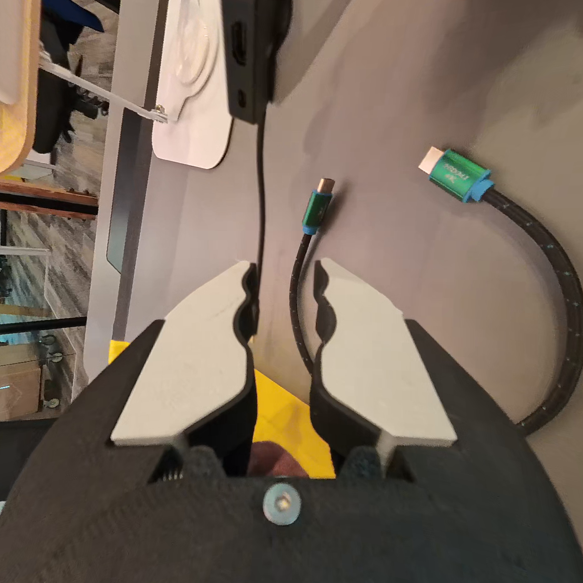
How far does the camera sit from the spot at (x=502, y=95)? about 167 mm
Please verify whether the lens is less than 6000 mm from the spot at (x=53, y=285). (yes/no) yes
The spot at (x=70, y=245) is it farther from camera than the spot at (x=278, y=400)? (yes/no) yes
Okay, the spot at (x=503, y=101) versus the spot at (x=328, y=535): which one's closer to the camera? the spot at (x=328, y=535)
